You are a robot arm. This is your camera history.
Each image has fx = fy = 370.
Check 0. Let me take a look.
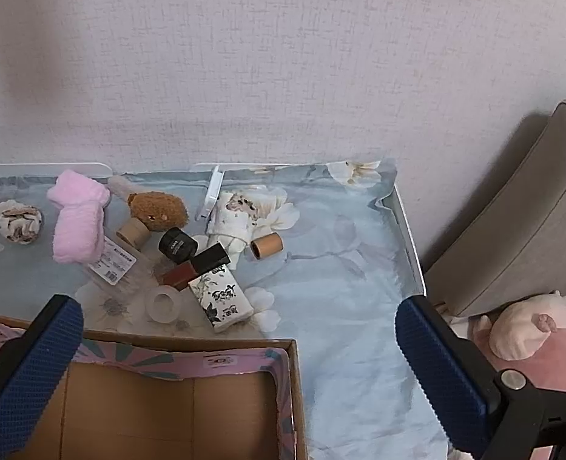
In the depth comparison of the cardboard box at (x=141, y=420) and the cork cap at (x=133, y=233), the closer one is the cardboard box.
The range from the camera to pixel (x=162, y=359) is 304 millimeters.
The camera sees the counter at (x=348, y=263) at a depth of 462 millimeters.
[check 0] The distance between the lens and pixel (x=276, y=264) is 441 millimeters.
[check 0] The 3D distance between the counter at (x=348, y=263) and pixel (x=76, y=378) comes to 341 millimeters.
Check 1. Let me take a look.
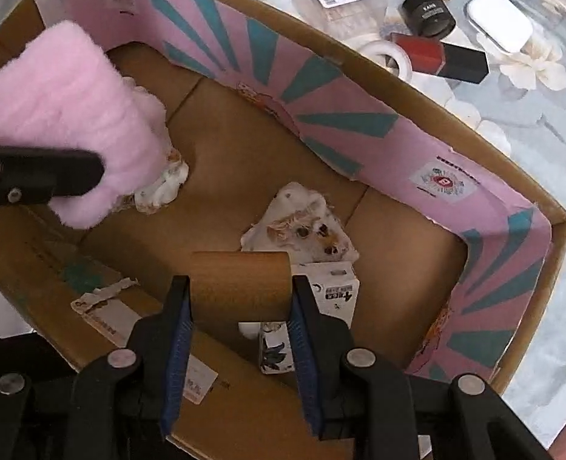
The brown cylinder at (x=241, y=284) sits 113 millimeters from the camera.
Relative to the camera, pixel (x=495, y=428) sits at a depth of 62 millimeters.
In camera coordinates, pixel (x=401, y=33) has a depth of 237 millimeters.
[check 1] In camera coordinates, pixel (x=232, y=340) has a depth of 225 millimeters.
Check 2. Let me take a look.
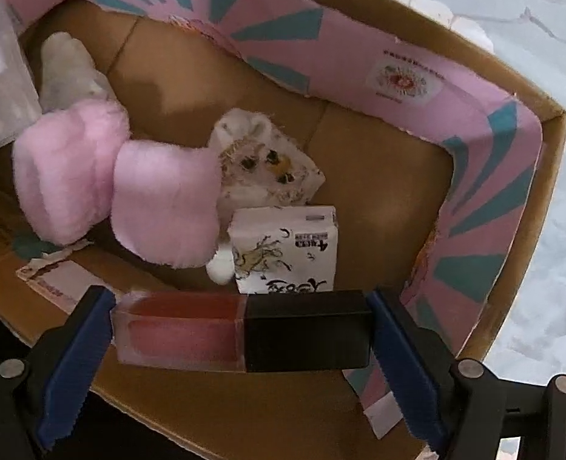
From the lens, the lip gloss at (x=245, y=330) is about 106 millimeters away.
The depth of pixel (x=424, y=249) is 197 millimeters.
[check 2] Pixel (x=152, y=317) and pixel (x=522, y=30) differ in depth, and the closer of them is pixel (x=152, y=317).
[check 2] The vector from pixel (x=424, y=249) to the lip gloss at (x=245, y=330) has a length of 129 millimeters.
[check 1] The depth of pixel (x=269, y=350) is 212 millimeters.
